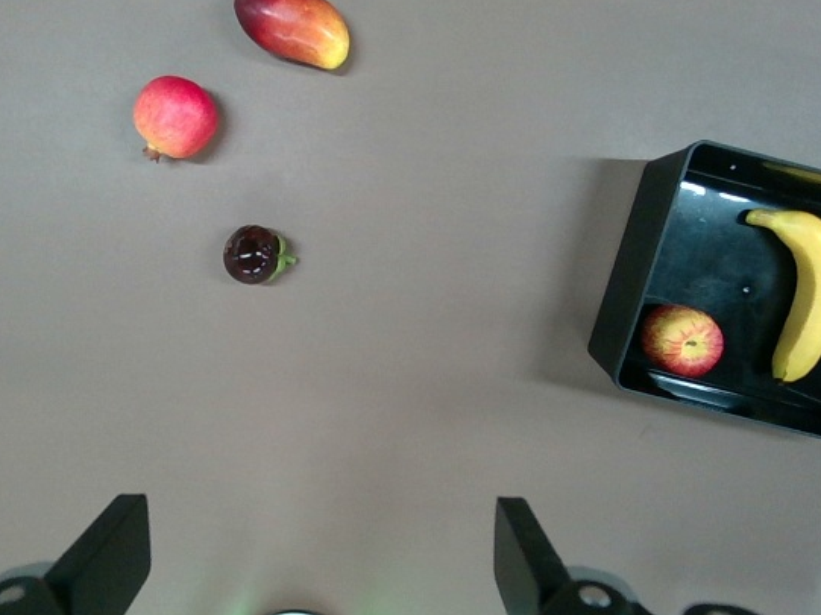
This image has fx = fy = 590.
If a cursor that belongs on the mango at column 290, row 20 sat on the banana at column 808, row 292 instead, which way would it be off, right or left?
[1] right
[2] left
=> 1
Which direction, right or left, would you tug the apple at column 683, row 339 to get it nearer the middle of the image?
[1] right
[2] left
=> 2
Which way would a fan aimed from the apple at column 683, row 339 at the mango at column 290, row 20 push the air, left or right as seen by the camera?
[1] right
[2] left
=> 2
